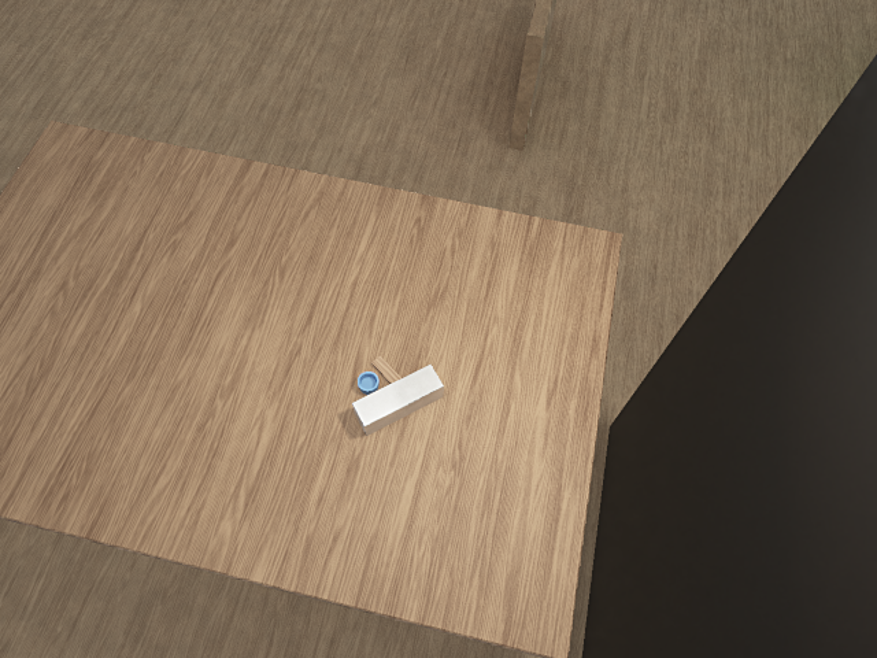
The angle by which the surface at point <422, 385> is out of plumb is 89 degrees.
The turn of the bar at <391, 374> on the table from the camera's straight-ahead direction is 45 degrees.
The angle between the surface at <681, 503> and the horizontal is 90 degrees.
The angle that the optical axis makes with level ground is 62 degrees.
